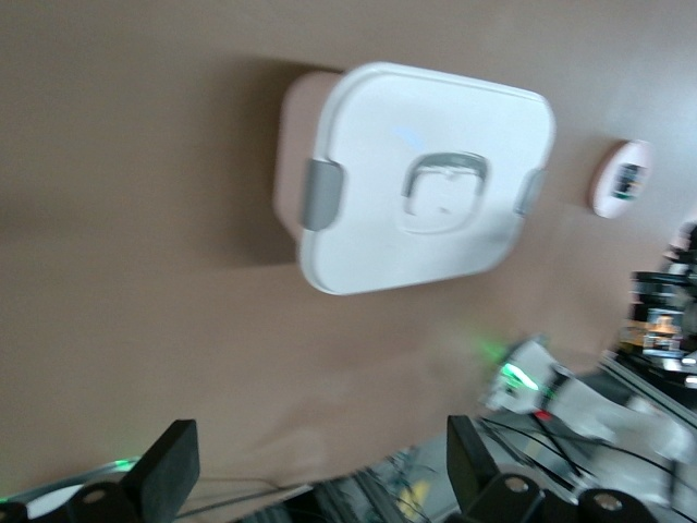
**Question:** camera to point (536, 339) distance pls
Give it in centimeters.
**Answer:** about 113 centimeters

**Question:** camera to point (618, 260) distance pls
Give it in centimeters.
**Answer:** about 120 centimeters

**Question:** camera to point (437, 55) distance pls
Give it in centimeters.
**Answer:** about 56 centimeters

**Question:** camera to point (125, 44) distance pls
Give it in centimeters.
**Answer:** about 38 centimeters

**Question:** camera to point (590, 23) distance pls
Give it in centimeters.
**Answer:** about 69 centimeters

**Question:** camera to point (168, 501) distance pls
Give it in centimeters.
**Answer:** about 12 centimeters

